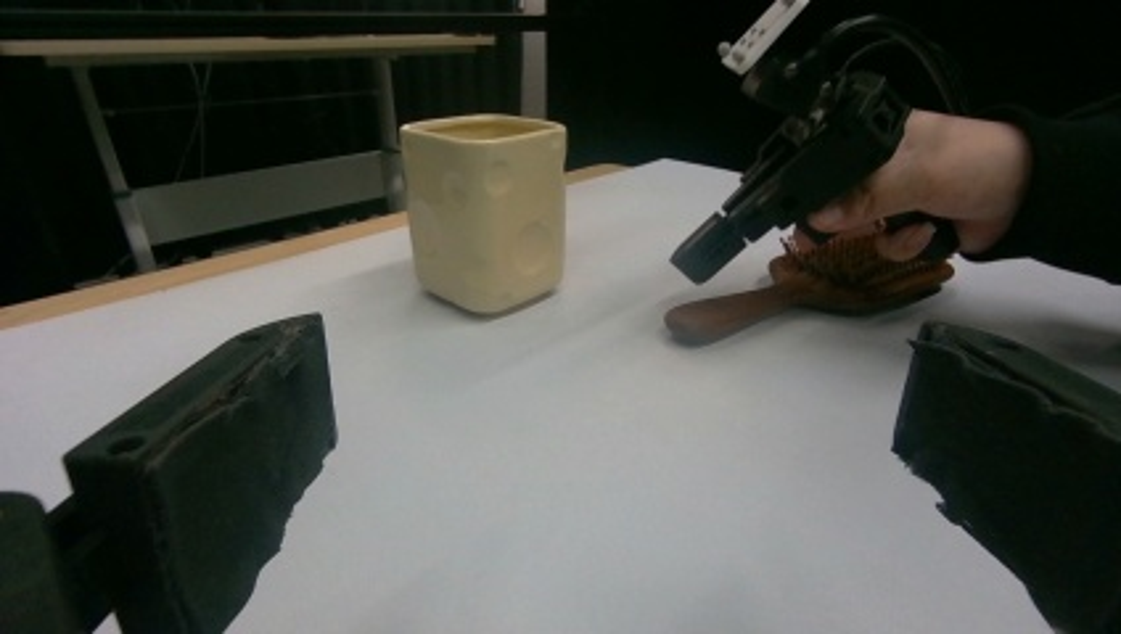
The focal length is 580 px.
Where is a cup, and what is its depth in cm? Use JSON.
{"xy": [485, 159], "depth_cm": 31.1}
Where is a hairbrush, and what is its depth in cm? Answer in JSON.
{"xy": [834, 278], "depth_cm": 38.1}
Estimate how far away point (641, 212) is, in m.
0.569
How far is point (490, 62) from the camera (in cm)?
231.3
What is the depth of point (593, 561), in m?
0.202
